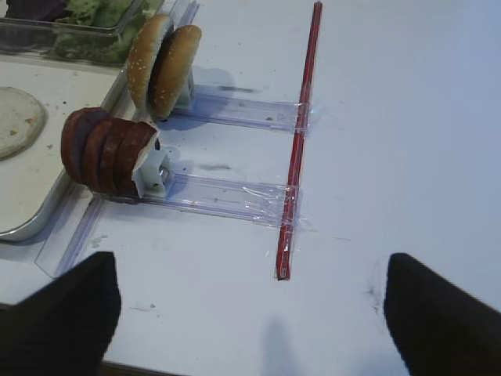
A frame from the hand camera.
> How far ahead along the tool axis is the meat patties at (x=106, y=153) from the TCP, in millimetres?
Looks like 180 millimetres.
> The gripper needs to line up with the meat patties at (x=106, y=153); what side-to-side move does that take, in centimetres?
From here, 11.0 centimetres left.
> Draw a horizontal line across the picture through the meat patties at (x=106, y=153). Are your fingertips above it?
No.
